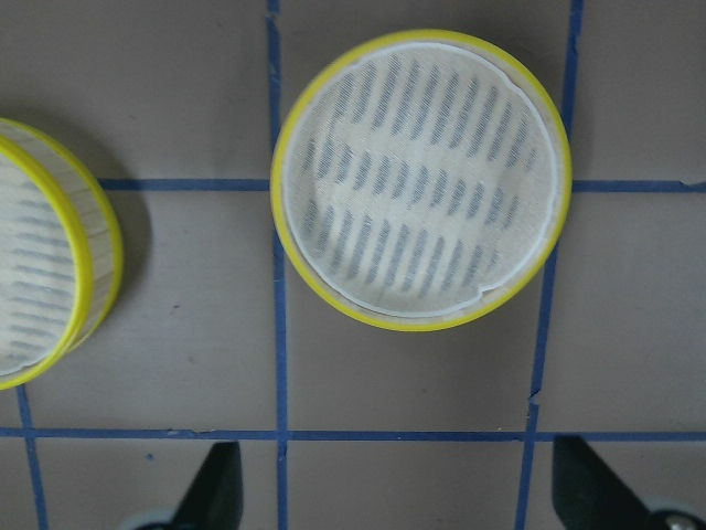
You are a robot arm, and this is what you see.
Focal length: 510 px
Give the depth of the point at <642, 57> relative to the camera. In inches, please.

Estimated at 16.1 inches.

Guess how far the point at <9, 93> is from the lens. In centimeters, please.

41.8 centimeters.

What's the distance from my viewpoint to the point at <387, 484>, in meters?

About 0.503 meters from the camera.

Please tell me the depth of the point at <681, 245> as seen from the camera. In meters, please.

I'd say 0.445 meters.

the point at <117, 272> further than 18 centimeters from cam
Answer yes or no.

Yes.

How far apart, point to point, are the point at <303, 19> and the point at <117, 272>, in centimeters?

~26.0 centimeters

